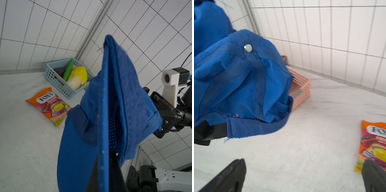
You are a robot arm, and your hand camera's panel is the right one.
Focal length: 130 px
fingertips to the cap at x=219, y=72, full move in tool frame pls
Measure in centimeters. left 10.7, up 3.5 and forward 9.3
